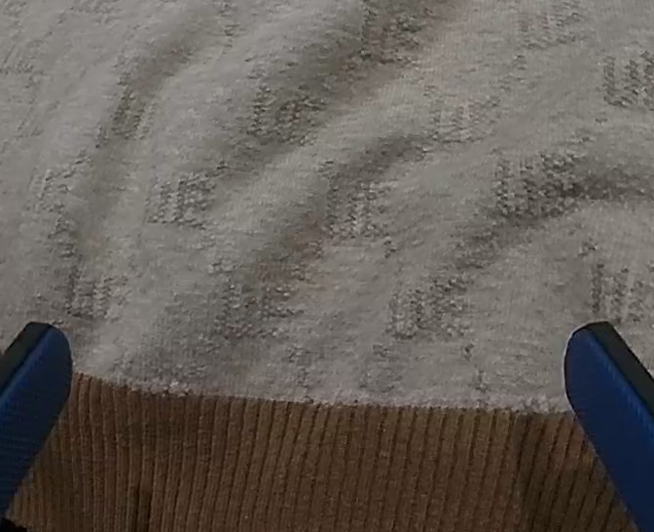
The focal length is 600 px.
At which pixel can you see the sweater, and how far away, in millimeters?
(322, 21), 221 millimeters

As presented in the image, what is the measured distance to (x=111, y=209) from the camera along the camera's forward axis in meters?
0.218

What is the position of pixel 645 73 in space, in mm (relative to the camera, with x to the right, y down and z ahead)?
(105, -59, 170)

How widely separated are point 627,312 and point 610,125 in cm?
6.1

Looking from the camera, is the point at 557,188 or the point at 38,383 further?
the point at 557,188

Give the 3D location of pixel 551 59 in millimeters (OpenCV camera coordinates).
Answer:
(78, -68, 188)

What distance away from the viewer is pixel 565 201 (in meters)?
0.169

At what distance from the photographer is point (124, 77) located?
23.2 cm

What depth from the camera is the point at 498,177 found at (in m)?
0.181

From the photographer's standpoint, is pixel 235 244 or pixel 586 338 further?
pixel 235 244

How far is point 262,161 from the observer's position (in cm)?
21.1

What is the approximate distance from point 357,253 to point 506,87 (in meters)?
0.076

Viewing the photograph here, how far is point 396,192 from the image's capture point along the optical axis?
0.645 ft

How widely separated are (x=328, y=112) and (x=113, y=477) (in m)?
0.146

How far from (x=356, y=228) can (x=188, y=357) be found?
0.069 m

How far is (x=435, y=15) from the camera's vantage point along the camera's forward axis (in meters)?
0.211

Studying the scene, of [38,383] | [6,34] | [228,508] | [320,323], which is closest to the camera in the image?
[38,383]

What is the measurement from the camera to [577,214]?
0.166 metres
